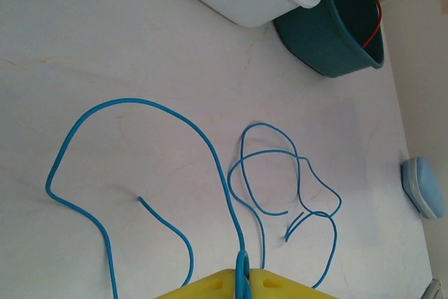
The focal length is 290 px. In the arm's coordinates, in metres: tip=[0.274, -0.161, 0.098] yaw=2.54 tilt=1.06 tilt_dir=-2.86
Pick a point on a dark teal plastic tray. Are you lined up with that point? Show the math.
Dark teal plastic tray: pixel (325, 36)
Going straight down, the gripper lands at: (120, 277)
Offset right in the image ≈ 0.156 m
Offset up in the image ≈ 0.218 m
Image right, in the arm's axes = (cos(yaw), sin(yaw)) = (cos(2.54), sin(2.54)) = (-0.824, 0.566)
Image up, in the arm's axes = (-sin(yaw), cos(yaw)) = (-0.566, -0.824)
Move = offset right × image right + offset up × image up = 0.156 × (-0.824, 0.566) + 0.218 × (-0.566, -0.824) = (-0.252, -0.091) m
New position = tip + move = (0.274, -0.161) + (-0.252, -0.091) = (0.022, -0.252) m
Length of the move = √((-0.252)² + (-0.091)²) = 0.268 m
Lined up (within 0.02 m)? 0.268 ≥ 0.02, so no
